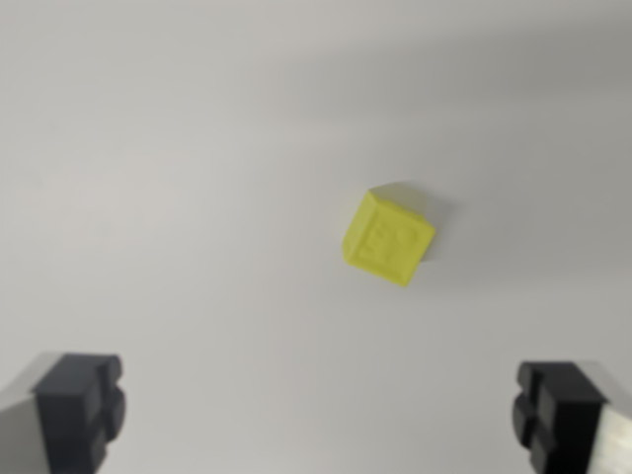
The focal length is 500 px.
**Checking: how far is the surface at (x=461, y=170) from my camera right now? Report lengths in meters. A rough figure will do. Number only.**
0.43

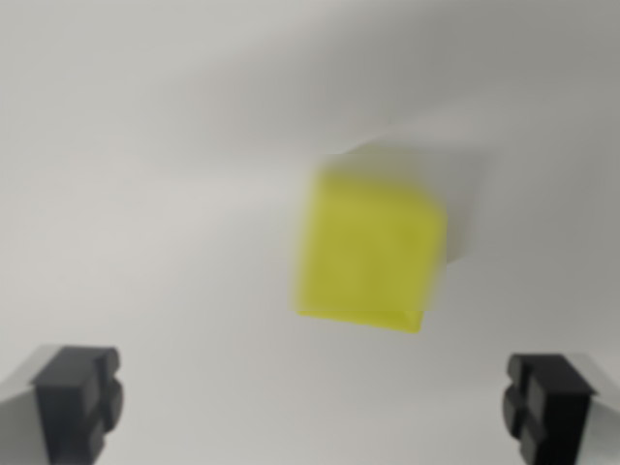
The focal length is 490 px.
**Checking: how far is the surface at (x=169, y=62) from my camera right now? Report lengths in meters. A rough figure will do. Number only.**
0.23

